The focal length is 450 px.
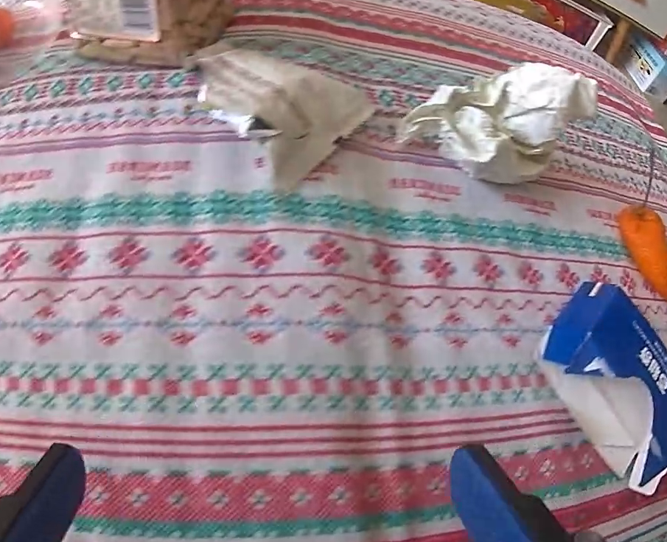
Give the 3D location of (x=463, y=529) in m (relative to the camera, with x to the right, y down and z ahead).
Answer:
(0.056, 0.101, 0.157)

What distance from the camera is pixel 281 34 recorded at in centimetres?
26.7

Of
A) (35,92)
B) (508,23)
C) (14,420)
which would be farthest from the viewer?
(508,23)

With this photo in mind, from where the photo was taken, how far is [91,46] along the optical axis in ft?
0.740

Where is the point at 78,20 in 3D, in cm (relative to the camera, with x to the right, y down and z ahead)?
(-14.1, -15.5, 20.7)

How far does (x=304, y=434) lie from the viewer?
0.519ft

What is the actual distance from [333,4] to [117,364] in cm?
29.3

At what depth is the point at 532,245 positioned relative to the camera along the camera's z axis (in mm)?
235

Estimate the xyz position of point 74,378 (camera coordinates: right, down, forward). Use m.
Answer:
(-0.098, 0.040, 0.149)

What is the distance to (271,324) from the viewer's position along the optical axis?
0.176m

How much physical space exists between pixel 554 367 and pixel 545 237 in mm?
77

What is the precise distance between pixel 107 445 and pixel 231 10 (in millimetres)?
268

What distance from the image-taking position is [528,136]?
219mm

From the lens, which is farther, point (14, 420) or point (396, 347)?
point (396, 347)

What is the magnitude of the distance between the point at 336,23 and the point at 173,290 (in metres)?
0.228

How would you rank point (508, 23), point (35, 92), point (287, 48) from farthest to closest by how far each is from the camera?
point (508, 23), point (287, 48), point (35, 92)

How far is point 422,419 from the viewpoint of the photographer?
175mm

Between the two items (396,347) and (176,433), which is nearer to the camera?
(176,433)

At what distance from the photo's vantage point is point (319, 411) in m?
0.164

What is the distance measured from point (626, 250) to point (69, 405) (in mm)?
323

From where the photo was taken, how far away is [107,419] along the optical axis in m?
0.145

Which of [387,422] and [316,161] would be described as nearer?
[387,422]

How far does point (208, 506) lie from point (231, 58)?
0.204 metres
